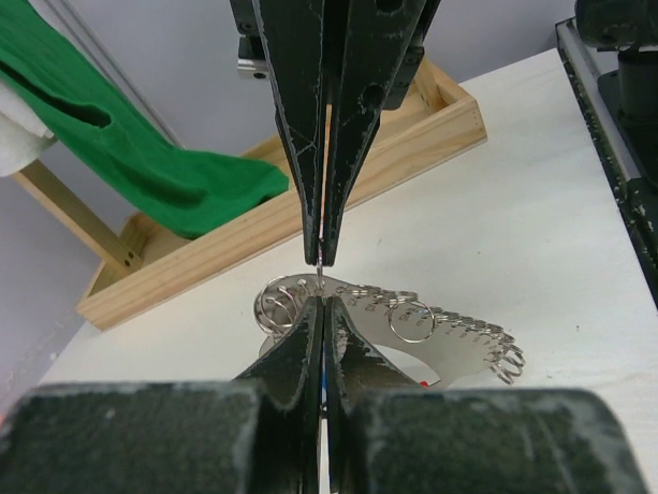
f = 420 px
### Give me the range from the camera to the spot at pixel x=602, y=375. A rough figure will do.
about 239 mm

### Give me the range from the camera to the spot at pixel x=557, y=99. A rough figure will do.
about 462 mm

### Give me the range from the camera to the spot at pixel x=266, y=261. A rough figure will do.
about 509 mm

### Give me the range from the camera to the spot at pixel x=118, y=321. A rough figure will do.
about 572 mm

### Give me the range from the camera to the spot at pixel x=57, y=160. A rough figure will do.
about 648 mm

